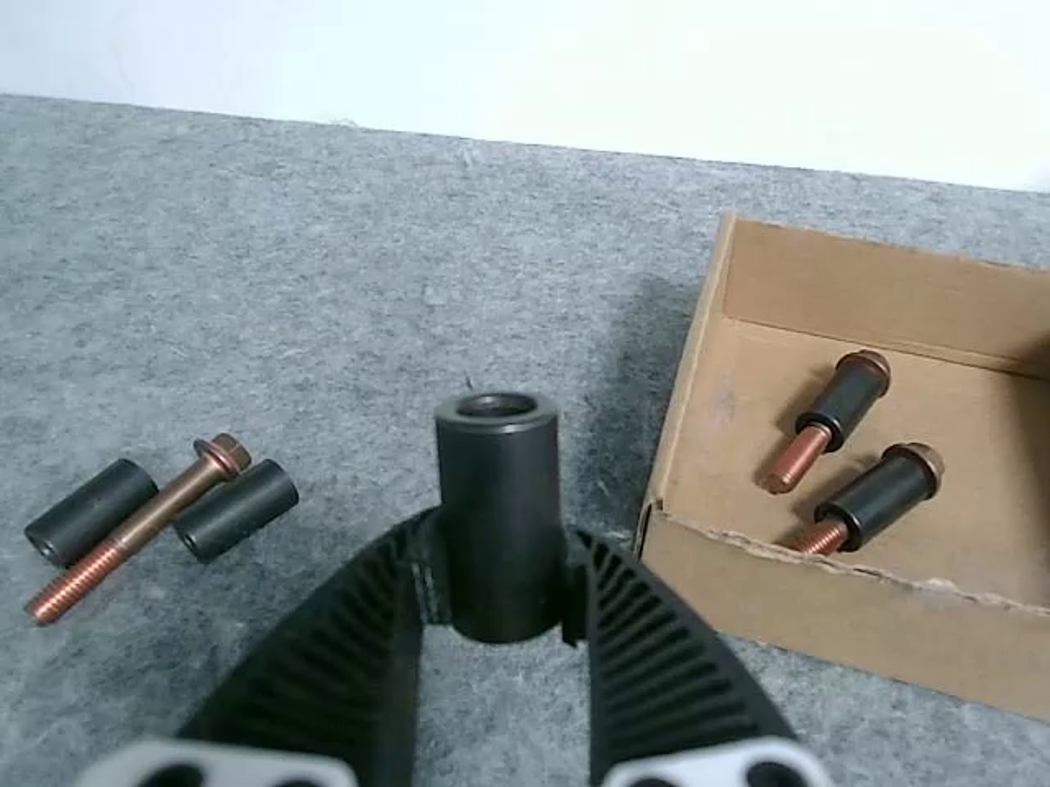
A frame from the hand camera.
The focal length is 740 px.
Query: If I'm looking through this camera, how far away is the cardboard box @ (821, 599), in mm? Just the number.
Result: 188
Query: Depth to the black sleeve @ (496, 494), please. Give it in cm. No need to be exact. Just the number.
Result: 11
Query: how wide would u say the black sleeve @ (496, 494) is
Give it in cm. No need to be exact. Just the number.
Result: 2
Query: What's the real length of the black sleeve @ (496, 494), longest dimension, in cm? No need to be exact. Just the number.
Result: 4
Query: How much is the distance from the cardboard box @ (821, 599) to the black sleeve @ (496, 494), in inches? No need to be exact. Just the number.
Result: 4
